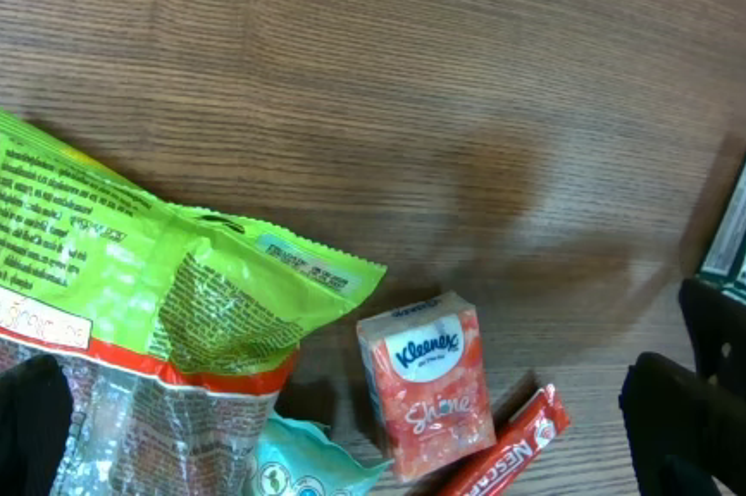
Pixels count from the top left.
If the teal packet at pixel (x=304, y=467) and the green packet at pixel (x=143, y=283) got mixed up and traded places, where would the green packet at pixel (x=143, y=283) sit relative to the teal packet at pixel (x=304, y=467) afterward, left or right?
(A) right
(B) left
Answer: A
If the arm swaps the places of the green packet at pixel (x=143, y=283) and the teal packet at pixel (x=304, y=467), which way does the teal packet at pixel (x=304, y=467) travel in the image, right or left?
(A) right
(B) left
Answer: B
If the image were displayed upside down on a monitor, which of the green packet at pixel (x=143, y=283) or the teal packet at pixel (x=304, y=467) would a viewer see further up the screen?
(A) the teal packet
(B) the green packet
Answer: A
